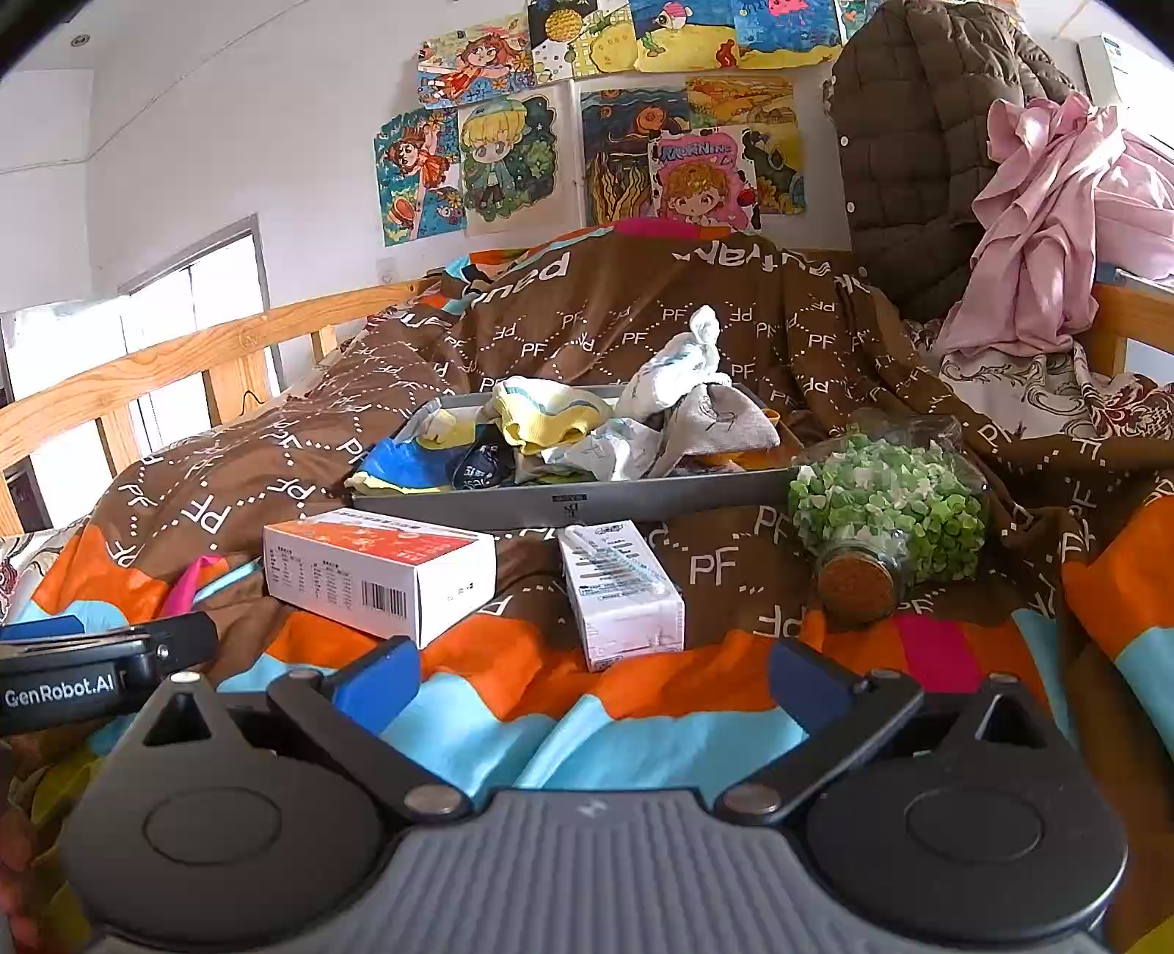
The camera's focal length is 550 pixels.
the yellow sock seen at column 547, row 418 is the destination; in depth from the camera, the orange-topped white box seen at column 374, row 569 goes farther
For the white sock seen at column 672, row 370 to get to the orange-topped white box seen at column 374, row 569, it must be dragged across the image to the left.
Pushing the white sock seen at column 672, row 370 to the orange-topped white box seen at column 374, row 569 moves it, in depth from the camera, closer
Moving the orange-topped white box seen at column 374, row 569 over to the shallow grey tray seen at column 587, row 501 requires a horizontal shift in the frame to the right.
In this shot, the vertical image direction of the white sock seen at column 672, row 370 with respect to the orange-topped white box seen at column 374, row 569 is up.
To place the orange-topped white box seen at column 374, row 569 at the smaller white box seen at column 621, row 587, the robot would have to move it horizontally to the right in the image.
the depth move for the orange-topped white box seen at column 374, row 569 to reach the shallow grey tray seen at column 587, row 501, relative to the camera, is farther
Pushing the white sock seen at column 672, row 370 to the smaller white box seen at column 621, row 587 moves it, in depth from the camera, closer
